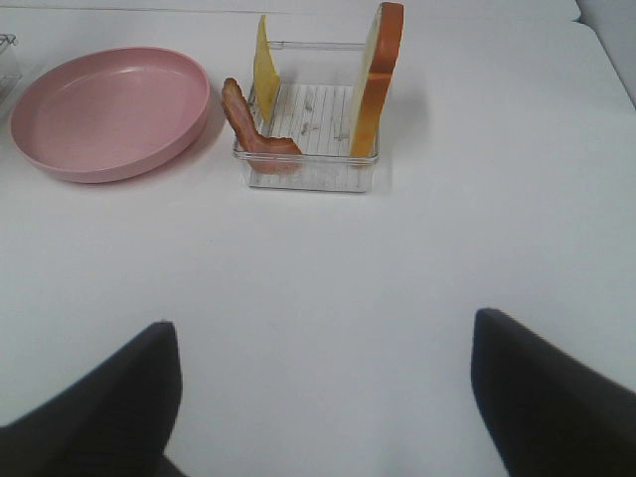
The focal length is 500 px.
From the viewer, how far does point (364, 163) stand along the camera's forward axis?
17.57 inches

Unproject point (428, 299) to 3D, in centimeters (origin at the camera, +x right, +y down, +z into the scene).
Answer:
(8.9, 6.4, 40.1)

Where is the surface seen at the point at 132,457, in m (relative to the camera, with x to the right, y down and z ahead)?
(-0.034, 0.044, 0.093)

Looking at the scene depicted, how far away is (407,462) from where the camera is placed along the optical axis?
324 mm

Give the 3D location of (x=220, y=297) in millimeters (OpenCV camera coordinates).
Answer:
(-80, 63, 407)

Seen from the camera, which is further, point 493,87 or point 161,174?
point 493,87

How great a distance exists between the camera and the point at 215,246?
44.0 centimetres

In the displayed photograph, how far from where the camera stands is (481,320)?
0.377 feet

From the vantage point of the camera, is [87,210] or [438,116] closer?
[87,210]

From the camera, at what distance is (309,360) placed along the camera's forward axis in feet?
1.21

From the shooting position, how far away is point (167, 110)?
0.56 meters

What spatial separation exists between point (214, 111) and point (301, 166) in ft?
0.53

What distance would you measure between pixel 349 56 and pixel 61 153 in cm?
32.5

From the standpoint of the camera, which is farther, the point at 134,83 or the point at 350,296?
the point at 134,83

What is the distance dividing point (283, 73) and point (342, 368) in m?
0.37

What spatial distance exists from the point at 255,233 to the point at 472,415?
0.23 meters

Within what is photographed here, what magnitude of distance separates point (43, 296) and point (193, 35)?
1.320 feet

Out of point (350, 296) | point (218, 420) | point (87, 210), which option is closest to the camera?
point (218, 420)

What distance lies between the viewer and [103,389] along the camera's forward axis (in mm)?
86

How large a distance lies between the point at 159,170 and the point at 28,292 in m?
0.16

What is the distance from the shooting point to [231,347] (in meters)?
0.38

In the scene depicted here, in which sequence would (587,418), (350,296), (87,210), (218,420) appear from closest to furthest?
(587,418) → (218,420) → (350,296) → (87,210)

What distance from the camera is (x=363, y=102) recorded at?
440 millimetres
